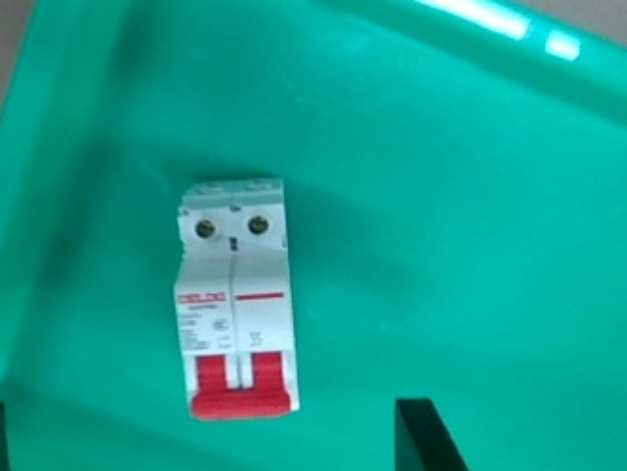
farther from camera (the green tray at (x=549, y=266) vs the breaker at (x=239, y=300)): The green tray.
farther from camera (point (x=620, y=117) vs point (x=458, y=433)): Point (x=458, y=433).
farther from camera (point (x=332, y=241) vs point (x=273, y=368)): Point (x=332, y=241).
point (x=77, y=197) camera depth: 0.284 meters.
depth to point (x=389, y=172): 0.288 meters.
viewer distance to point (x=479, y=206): 0.294 meters.
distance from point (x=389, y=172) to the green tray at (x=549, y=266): 0.075 meters.
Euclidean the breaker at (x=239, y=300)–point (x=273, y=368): 0.025 meters.
